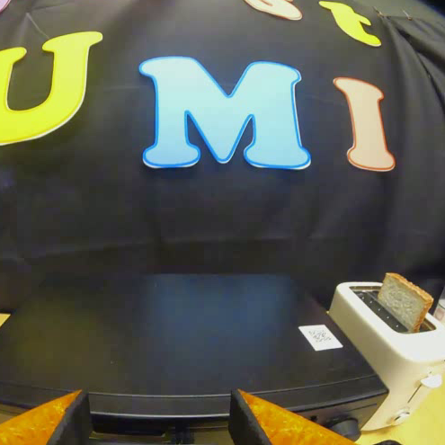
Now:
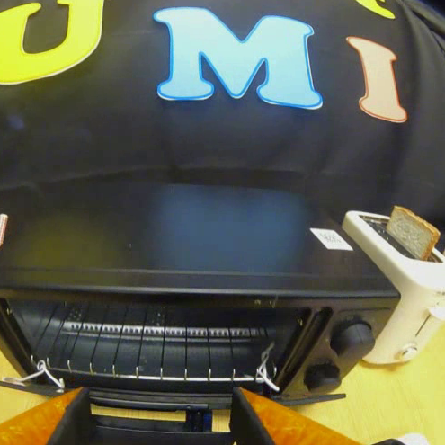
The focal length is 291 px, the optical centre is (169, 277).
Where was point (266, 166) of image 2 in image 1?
[254, 235]
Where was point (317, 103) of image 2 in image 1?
[305, 162]
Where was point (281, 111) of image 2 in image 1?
[269, 174]
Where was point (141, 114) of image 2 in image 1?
[127, 183]
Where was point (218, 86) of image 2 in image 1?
[205, 151]
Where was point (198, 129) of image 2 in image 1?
[185, 198]
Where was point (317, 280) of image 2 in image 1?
[303, 392]
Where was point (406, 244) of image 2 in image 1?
[398, 314]
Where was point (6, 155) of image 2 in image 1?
out of view
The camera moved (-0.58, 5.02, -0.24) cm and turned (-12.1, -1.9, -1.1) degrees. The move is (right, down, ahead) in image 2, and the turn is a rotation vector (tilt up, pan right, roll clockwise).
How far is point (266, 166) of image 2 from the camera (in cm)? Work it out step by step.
In image 1: (254, 235)
Lens distortion: too large to triangulate
Estimated depth ≈ 54.2 cm
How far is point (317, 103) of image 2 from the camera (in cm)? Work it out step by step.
In image 1: (305, 162)
Lens distortion: too large to triangulate
Estimated depth ≈ 44.8 cm
